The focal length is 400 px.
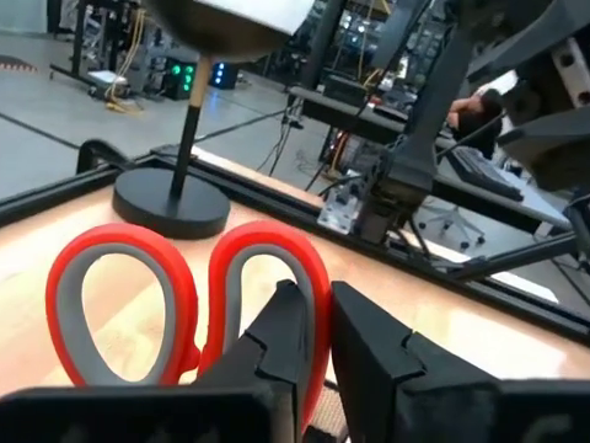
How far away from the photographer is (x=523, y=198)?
106.6cm

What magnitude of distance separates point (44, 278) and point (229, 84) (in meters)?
5.732

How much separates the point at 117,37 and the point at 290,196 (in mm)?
4661

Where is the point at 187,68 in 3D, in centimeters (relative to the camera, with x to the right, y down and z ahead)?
(-133.2, -188.6, 484.4)

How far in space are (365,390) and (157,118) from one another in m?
4.348

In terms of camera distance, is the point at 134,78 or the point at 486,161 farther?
the point at 134,78

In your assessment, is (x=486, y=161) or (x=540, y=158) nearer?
(x=540, y=158)

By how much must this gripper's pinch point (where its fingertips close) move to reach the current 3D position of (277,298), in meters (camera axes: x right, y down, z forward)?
(-0.009, -0.002, -0.016)

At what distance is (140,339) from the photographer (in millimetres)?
323

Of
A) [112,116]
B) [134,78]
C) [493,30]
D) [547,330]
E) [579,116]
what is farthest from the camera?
[134,78]

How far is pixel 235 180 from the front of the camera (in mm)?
678

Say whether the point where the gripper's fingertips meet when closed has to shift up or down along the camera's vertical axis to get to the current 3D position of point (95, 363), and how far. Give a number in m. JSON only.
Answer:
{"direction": "down", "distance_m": 0.021}

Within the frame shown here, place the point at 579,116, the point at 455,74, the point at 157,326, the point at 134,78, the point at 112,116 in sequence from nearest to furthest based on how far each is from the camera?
the point at 579,116
the point at 157,326
the point at 455,74
the point at 112,116
the point at 134,78

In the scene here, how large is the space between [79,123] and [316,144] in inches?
85.28

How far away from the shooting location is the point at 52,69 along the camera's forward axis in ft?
13.992

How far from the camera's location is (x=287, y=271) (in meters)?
0.504

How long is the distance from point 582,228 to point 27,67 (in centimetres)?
515.9

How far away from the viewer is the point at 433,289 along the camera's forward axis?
59.5cm

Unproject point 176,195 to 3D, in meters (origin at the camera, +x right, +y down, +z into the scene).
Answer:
(-0.157, -0.035, 0.519)

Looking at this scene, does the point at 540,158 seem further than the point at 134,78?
No

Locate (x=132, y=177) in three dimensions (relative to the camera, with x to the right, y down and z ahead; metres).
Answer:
(-0.220, -0.059, 0.526)

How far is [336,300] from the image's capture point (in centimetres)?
9.2

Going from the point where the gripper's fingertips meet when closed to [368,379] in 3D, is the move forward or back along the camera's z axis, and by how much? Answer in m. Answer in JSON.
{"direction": "back", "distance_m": 0.040}

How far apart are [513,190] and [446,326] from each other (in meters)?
0.712

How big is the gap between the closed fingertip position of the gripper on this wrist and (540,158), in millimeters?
133

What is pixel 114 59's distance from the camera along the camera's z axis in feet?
14.774

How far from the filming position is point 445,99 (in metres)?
0.551
